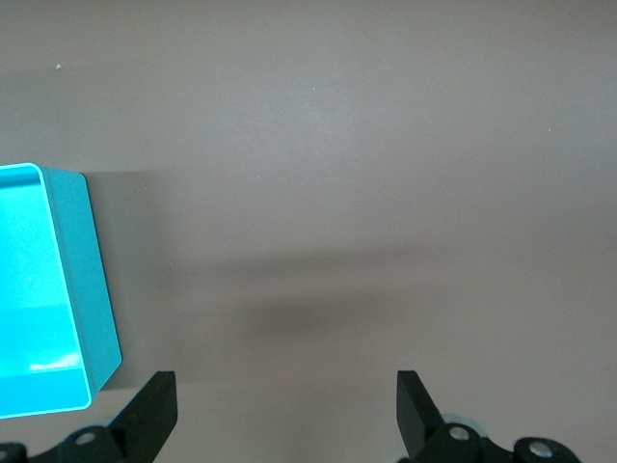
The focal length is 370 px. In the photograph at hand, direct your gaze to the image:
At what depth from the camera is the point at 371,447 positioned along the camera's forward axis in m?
0.612

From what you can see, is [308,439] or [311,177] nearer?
[311,177]

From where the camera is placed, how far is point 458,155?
1.757ft

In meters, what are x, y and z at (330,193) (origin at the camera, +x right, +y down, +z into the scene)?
(0.027, -0.061, 0.544)

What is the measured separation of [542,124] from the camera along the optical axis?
528 millimetres

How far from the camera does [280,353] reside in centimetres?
58.5

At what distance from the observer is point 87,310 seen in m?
0.502

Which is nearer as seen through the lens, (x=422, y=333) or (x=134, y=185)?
(x=134, y=185)

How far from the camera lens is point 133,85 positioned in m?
0.519

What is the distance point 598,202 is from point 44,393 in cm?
85.3

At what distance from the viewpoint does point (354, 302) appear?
22.48 inches

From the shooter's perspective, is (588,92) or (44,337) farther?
(44,337)

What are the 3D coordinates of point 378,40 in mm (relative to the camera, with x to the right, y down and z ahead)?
(92, -268, 510)

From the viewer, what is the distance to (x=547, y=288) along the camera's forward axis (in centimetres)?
56.8

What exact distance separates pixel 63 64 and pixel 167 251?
0.969 ft

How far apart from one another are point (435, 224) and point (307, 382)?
31.7cm

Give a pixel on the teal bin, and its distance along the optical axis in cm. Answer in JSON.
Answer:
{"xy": [97, 289], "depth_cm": 53.5}

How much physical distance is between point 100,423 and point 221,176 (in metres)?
0.451
